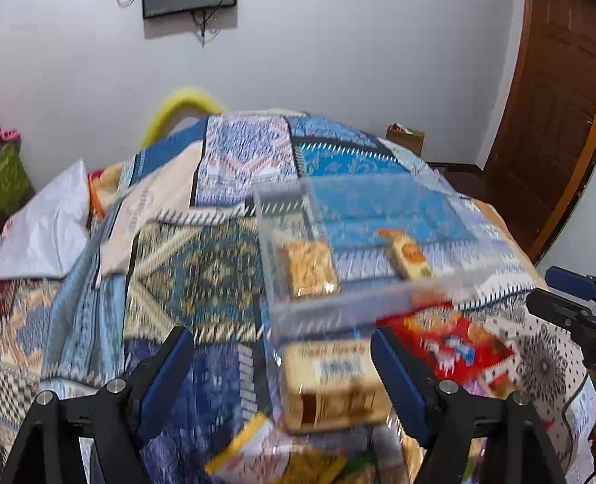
Relative to the camera, the spot at (228,270) sits at a depth of 31.5 centimetres.
Relative to the camera, the spot at (273,197) sits at a depth of 40.4 centimetres.
Relative to the camera, the spot at (290,277) sits at a depth of 27.2 centimetres.
